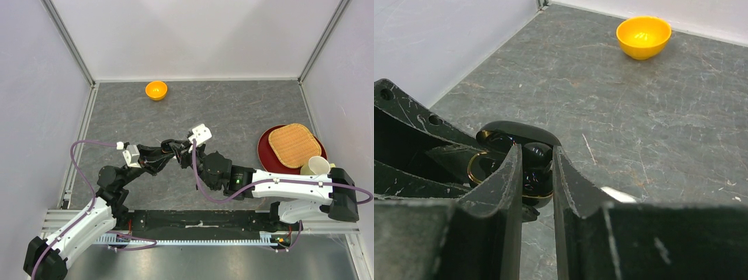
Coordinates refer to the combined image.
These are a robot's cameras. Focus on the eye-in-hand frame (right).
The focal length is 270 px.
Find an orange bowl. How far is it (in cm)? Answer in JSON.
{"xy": [643, 35], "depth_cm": 61.0}
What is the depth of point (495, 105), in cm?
60.3
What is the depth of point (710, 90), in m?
0.516
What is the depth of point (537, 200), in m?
0.156
